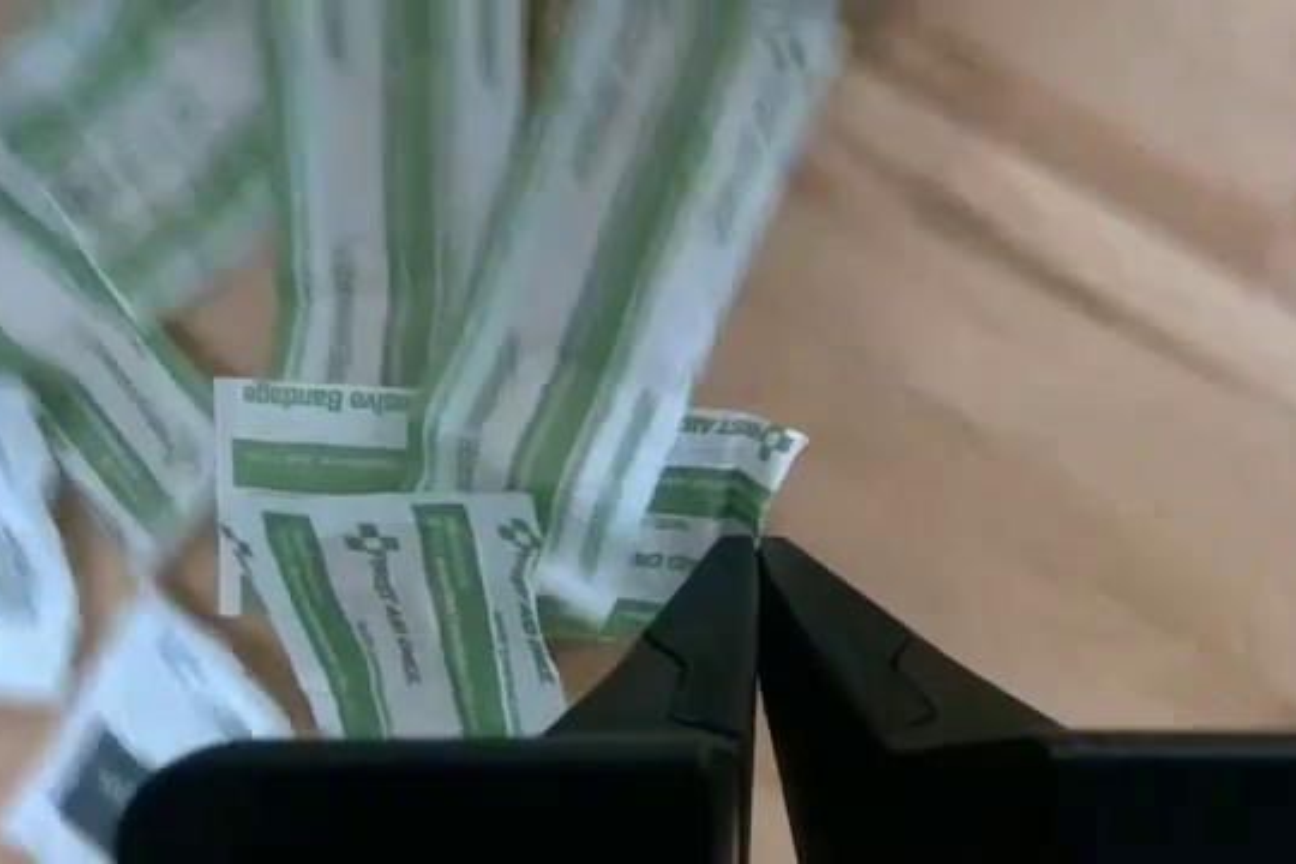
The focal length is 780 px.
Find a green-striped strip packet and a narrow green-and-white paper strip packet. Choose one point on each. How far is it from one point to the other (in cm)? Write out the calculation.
Green-striped strip packet: pixel (390, 574), depth ≈ 11.4 cm
Narrow green-and-white paper strip packet: pixel (394, 75), depth ≈ 10.2 cm
Gap across the image ≈ 6.8 cm
Depth gap = 11.4 - 10.2 = 1.2 cm
Distance = sqrt(gap across the image^2 + depth gap^2) = sqrt(6.8^2 + 1.2^2) = 6.9 cm
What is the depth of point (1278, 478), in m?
0.102
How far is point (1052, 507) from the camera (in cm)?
10.6
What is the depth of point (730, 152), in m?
0.101
